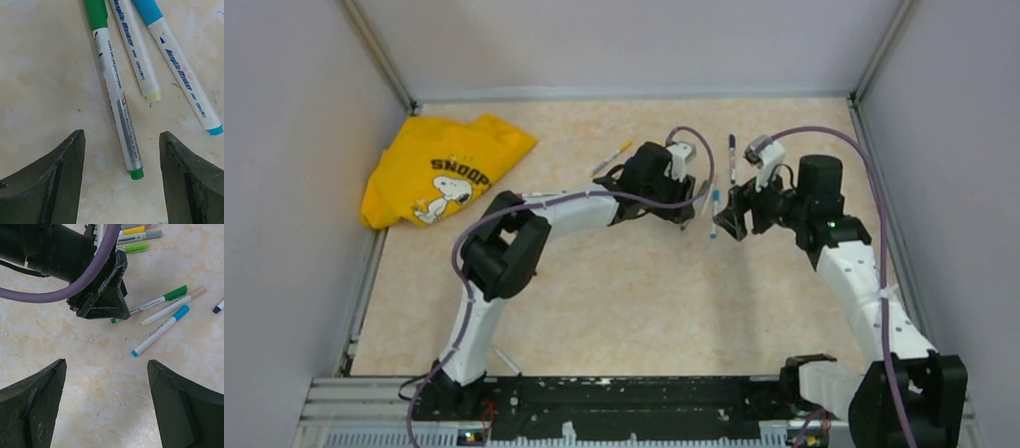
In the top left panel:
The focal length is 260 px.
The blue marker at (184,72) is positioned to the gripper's right.
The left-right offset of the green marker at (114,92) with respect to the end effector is 0.5 cm left.
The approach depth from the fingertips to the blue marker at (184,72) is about 5.1 cm.
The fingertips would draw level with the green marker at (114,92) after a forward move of 3.1 cm.
